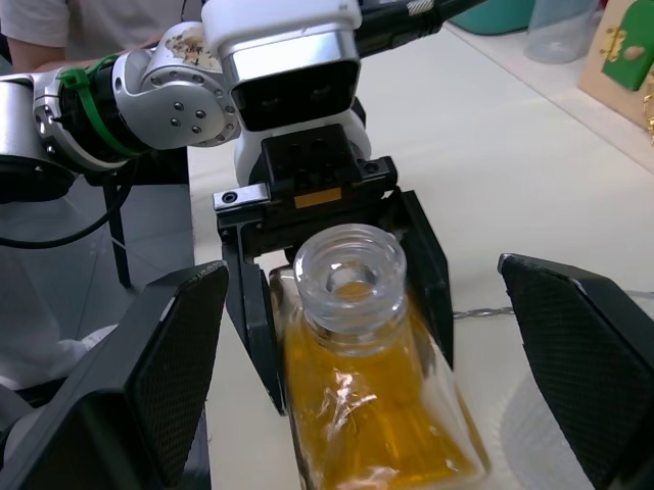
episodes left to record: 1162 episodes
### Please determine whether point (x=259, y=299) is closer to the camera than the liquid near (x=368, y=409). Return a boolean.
false

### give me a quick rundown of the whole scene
A white and black robot arm is gripping a clear glass bottle of amber liquid over a white table. Two dark textured gripper fingers frame the view from the left and right. Part of a person shows in the background at upper left, and a wooden item with a green panel and brass-coloured hardware sits at upper right.

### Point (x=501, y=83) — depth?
about 47.6 centimeters

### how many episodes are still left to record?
There are 1162 episodes left to record.

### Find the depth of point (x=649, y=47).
about 34.9 centimeters

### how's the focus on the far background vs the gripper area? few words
gripper fairly sharp, background a bit softer

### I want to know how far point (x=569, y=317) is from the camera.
about 7.4 centimeters

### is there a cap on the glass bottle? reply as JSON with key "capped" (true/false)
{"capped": false}

